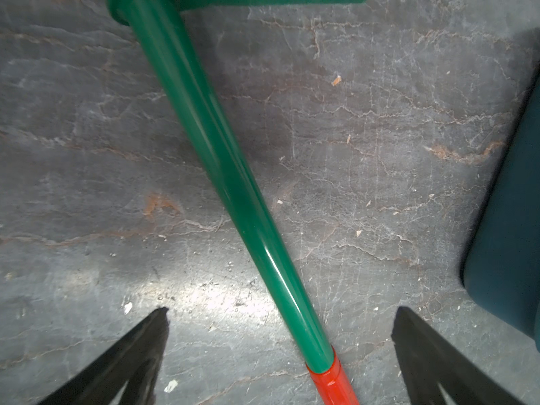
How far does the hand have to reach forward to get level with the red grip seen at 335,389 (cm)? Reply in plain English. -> For the fingertips to be even with the red grip seen at 335,389, the arm must advance 2.7 cm.
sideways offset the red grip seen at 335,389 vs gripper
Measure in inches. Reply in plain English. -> To line the gripper up with the red grip seen at 335,389, it needs to move 1.7 in to the right.
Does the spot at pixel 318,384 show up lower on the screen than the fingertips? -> Yes.
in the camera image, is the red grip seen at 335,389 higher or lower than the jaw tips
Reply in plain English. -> The red grip seen at 335,389 is lower in the camera image.
